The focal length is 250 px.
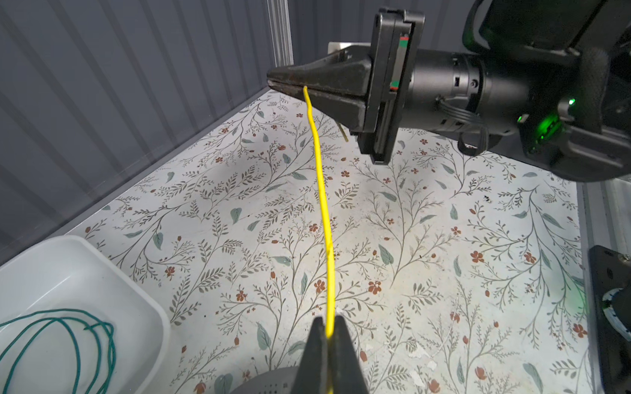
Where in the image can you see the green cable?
(44, 351)

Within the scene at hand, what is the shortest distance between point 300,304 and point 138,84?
458 millimetres

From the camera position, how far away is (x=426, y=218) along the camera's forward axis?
0.413 metres

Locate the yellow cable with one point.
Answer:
(322, 195)

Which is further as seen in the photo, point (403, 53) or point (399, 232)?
point (399, 232)

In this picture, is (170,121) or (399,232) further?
(170,121)

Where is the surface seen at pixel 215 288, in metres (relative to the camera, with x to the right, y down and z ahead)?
(-0.136, 0.117, 0.359)

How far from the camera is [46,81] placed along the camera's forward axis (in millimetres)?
369

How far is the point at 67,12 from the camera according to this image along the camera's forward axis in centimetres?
35.7

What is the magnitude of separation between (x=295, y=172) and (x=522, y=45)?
0.385m

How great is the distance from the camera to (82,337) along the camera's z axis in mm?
324

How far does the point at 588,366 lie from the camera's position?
0.927 feet

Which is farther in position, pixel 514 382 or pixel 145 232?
pixel 145 232

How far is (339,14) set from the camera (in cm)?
57.1

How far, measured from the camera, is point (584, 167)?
6.26 inches

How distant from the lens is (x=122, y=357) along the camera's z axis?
0.311 meters

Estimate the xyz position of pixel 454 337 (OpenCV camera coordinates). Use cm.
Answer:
(17.1, 16.0, 30.8)

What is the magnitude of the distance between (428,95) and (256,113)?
1.686ft

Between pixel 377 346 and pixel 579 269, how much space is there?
31.7 centimetres
